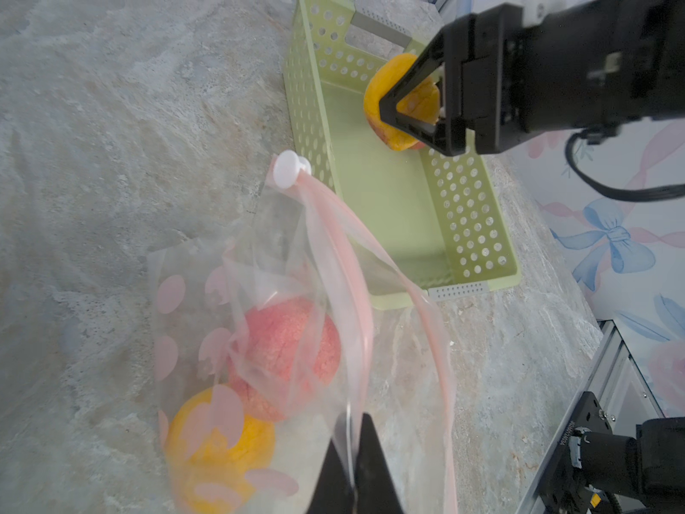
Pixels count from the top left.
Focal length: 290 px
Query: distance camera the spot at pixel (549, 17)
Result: 15.0 cm
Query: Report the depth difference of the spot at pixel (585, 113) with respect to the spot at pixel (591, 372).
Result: -31.9 cm
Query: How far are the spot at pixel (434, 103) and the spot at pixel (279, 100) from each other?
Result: 18.0 cm
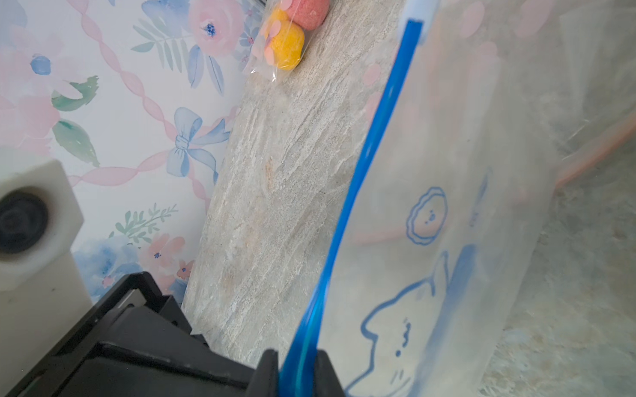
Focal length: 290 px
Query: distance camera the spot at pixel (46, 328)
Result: 10.3 cm
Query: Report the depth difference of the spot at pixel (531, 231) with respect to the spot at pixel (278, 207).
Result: -22.2 cm
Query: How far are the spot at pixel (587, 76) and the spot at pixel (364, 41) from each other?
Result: 24.0 cm
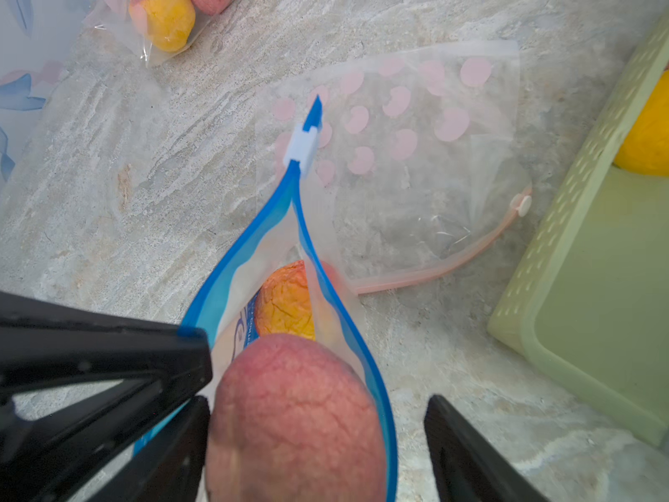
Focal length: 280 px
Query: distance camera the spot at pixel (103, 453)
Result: 7.5 cm
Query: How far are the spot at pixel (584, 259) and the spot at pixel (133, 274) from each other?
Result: 41.3 cm
